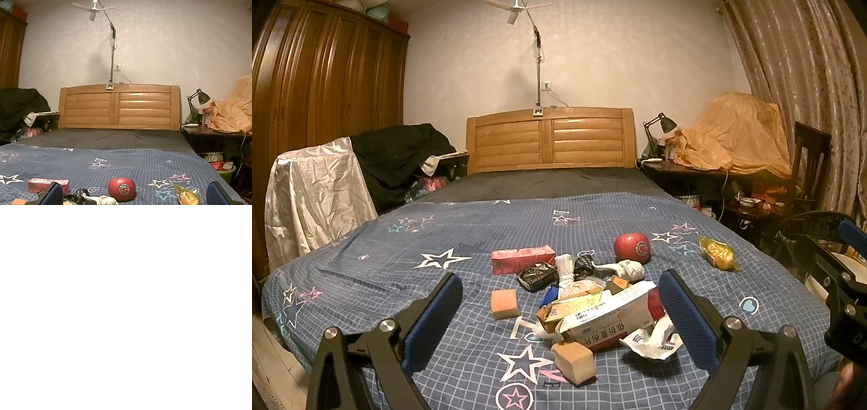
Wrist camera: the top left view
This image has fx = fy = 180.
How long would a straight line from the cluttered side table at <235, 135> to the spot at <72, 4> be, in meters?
I get 2.068 m.

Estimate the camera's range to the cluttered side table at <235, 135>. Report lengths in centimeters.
Close to 134.6 cm.

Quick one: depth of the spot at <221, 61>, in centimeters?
Close to 215.5 cm.

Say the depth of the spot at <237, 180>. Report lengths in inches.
Its depth is about 49.4 in.

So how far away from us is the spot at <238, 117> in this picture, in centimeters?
151.2 cm from the camera.

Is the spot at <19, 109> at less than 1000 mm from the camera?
no

